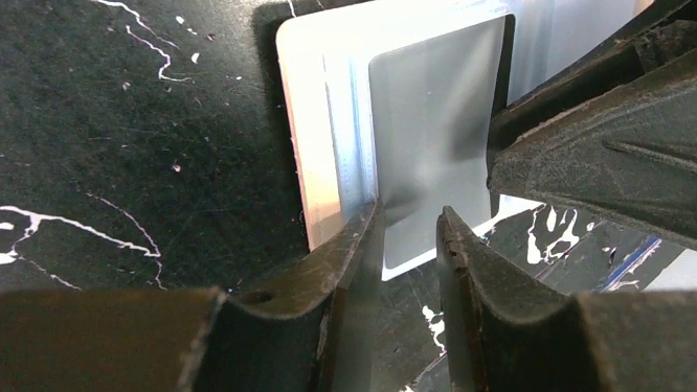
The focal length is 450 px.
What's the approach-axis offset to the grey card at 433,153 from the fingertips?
18 millimetres
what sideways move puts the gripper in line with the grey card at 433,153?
right 9 millimetres
